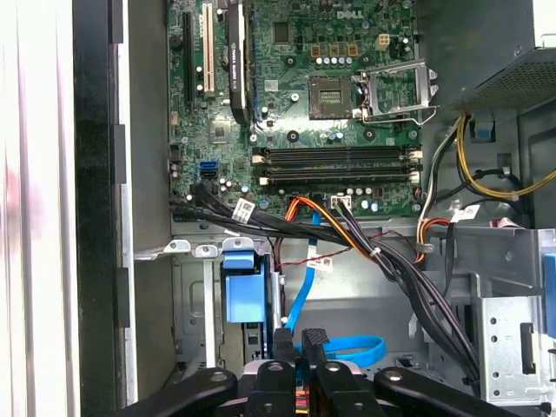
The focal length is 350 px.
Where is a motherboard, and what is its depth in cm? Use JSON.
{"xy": [279, 89], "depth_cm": 34.2}
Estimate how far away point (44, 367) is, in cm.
35.1
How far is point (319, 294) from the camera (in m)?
0.354
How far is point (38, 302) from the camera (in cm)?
35.2
